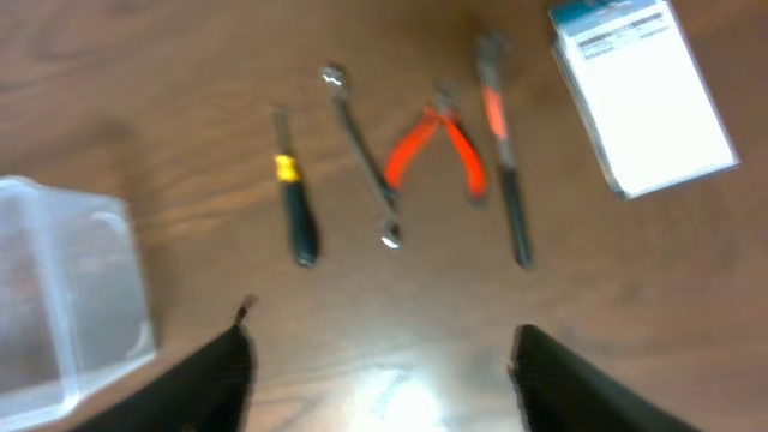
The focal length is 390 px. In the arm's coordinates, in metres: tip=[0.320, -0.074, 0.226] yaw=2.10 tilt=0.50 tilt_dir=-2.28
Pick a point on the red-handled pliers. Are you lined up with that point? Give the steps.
Red-handled pliers: pixel (441, 115)
Where the gripper would land: (430, 267)
Offset right in the image ≈ 0.008 m
Offset up in the image ≈ 0.127 m
Image right, in the arm's axes = (cos(yaw), sin(yaw)) = (cos(2.10), sin(2.10)) = (-0.505, 0.863)
Image up, in the arm's axes = (-sin(yaw), cos(yaw)) = (-0.863, -0.505)
Move = offset right · image right + offset up · image up = 0.008 · (-0.505, 0.863) + 0.127 · (-0.863, -0.505) = (-0.114, -0.057) m
Target = tip + move = (0.320, -0.074) + (-0.114, -0.057) = (0.206, -0.131) m
Length of the move = √((-0.114)² + (-0.057)²) = 0.127 m
Lined up (within 0.02 m)? 0.127 ≥ 0.02, so no
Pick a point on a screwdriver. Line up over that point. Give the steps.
Screwdriver: pixel (303, 227)
Where the gripper would land: (430, 267)
Offset right in the image ≈ -0.109 m
Offset up in the image ≈ 0.033 m
Image right, in the arm's axes = (cos(yaw), sin(yaw)) = (cos(2.10), sin(2.10)) = (-0.505, 0.863)
Image up, in the arm's axes = (-sin(yaw), cos(yaw)) = (-0.863, -0.505)
Move = offset right · image right + offset up · image up = -0.109 · (-0.505, 0.863) + 0.033 · (-0.863, -0.505) = (0.027, -0.111) m
Target = tip + move = (0.320, -0.074) + (0.027, -0.111) = (0.347, -0.185) m
Length of the move = √(0.027² + (-0.111)²) = 0.114 m
Lined up to begin with (within 0.02 m)? 0.114 ≥ 0.02, so no
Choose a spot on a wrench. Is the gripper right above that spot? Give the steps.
Wrench: pixel (331, 72)
Where the gripper would land: (430, 267)
Offset right in the image ≈ -0.087 m
Offset up in the image ≈ 0.169 m
Image right, in the arm's axes = (cos(yaw), sin(yaw)) = (cos(2.10), sin(2.10)) = (-0.505, 0.863)
Image up, in the arm's axes = (-sin(yaw), cos(yaw)) = (-0.863, -0.505)
Move = offset right · image right + offset up · image up = -0.087 · (-0.505, 0.863) + 0.169 · (-0.863, -0.505) = (-0.102, -0.160) m
Target = tip + move = (0.320, -0.074) + (-0.102, -0.160) = (0.218, -0.234) m
Length of the move = √((-0.102)² + (-0.160)²) = 0.190 m
Lined up (within 0.02 m)? 0.190 ≥ 0.02, so no
